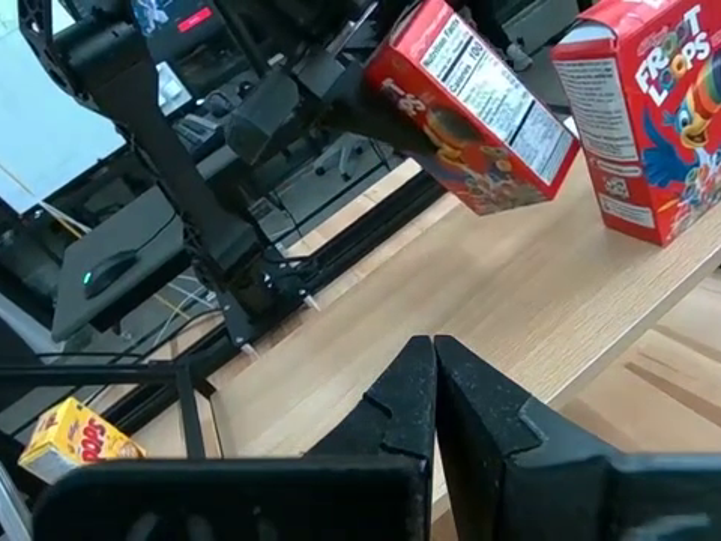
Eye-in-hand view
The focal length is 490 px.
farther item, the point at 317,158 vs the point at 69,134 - The point at 317,158.
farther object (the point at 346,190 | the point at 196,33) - The point at 346,190.
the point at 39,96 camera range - 2.92 m.
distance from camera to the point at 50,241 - 3.27 m.
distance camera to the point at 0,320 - 3.25 m.
